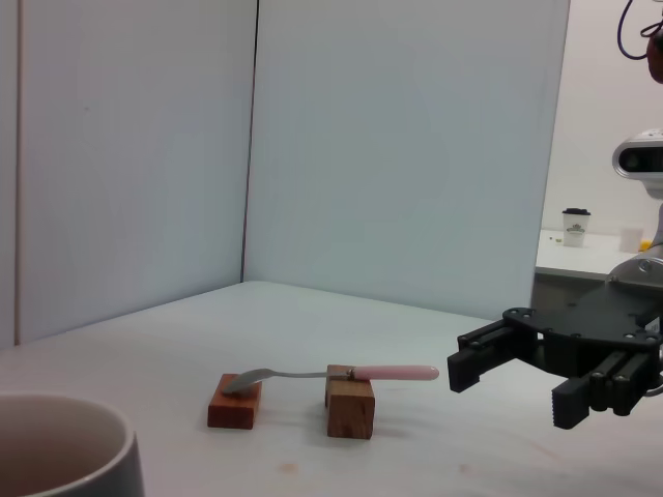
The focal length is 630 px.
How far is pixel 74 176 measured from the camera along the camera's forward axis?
1.963 feet

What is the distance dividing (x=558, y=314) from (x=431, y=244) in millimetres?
465

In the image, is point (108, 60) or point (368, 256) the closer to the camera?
point (108, 60)

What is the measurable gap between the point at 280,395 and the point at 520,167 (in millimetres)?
443

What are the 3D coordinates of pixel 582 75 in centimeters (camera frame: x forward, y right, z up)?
(242.1, 98.0, 67.0)

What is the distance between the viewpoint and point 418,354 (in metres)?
0.63

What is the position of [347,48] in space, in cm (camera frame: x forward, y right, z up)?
(83.1, 3.0, 26.7)

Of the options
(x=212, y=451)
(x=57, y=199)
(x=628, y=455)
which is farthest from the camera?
(x=57, y=199)

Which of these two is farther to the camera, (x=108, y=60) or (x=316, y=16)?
(x=316, y=16)

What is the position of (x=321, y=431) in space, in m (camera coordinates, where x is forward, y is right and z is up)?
(0.435, -0.002, -0.124)

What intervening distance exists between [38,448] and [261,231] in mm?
704

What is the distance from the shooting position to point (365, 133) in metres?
0.84

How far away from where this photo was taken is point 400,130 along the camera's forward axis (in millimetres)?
819

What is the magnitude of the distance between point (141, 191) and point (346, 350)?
11.21 inches

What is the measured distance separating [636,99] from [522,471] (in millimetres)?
2335

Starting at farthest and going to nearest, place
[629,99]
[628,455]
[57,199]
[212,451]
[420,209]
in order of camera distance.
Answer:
[629,99]
[420,209]
[57,199]
[628,455]
[212,451]

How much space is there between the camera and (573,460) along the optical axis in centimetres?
42.2

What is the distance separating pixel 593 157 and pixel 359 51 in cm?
189.9

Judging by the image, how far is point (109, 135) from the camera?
63.5 cm

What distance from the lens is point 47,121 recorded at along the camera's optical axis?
22.03 inches

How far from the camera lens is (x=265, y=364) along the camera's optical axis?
0.56 m

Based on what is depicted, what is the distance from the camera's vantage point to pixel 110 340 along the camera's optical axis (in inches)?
23.74

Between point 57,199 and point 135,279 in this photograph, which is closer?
point 57,199
